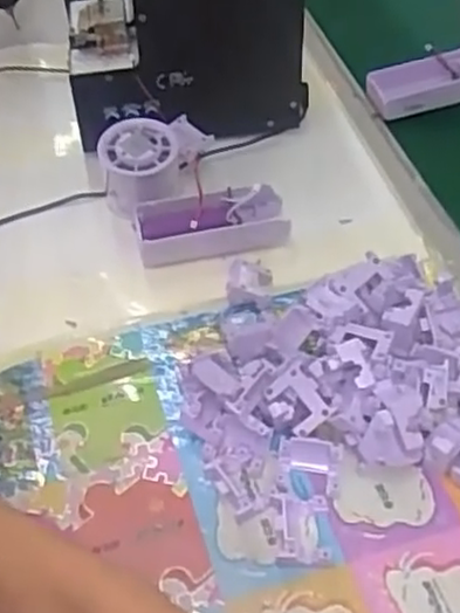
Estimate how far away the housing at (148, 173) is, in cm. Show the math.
Opposite edges: (98, 143), (213, 143)
Real size ≈ 8.8 cm
Size in the image = 213 - 98 = 115 px
Focal length ≈ 790 px
Depth = focal length · real size / size in the image = 790 · 8.8 / 115 = 60.5 cm
